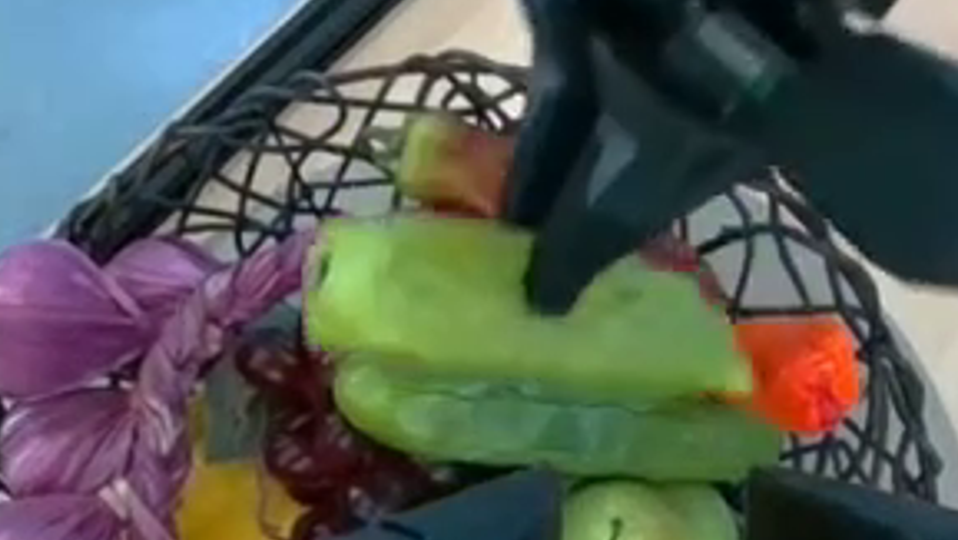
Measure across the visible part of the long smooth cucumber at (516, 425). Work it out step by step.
Physical span ≈ 13.9 cm
Endpoints: (339, 404), (777, 458)
Span in the image = √((777 - 339)² + (458 - 404)²) = 441 px
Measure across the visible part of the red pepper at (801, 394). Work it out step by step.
Physical span ≈ 3.5 cm
Endpoints: (795, 321), (806, 439)
Span in the image = √((806 - 795)² + (439 - 321)²) = 119 px
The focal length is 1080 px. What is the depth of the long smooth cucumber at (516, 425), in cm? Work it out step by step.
Distance from the camera = focal length × physical span / span in the image = 1080 × 13.9 / 441 = 34.0 cm
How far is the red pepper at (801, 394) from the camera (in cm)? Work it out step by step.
Distance from the camera = focal length × physical span / span in the image = 1080 × 3.5 / 119 = 31.8 cm
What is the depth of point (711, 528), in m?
0.349
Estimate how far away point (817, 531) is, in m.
0.091
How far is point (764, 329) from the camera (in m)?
0.326
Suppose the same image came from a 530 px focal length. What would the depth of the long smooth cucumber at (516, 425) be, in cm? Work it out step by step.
Distance from the camera = focal length × physical span / span in the image = 530 × 13.9 / 441 = 16.7 cm
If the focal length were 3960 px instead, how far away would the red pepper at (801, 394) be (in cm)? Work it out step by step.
Distance from the camera = focal length × physical span / span in the image = 3960 × 3.5 / 119 = 116.5 cm
